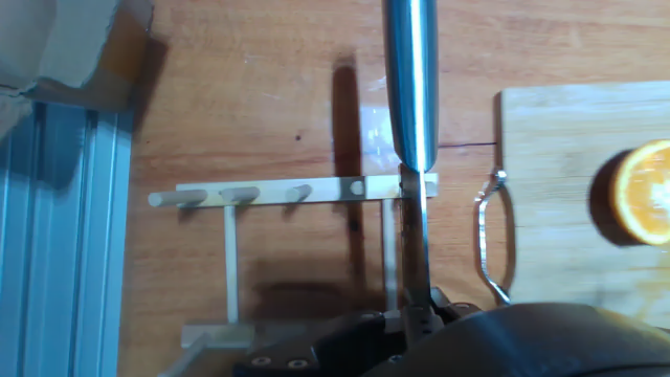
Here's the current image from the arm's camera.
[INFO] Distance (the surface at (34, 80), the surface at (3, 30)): 4 centimetres
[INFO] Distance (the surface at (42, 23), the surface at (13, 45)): 2 centimetres
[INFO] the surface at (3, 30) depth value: 29 centimetres
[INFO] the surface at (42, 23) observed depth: 29 centimetres
